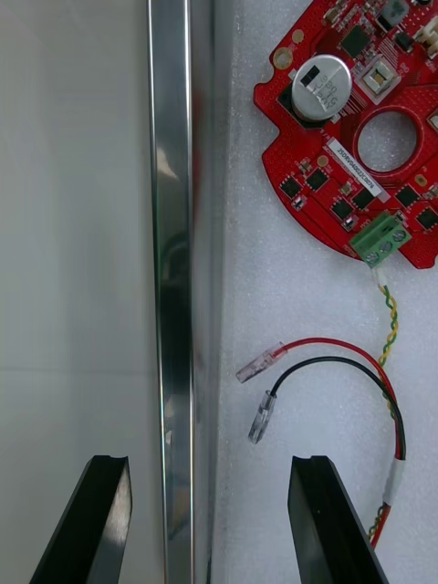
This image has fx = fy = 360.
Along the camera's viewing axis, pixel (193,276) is 11.1 cm out.
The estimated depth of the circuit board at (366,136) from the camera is 11.6 cm.
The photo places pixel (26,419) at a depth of 16.2 cm.
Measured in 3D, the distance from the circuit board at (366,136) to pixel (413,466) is 13.8 cm.
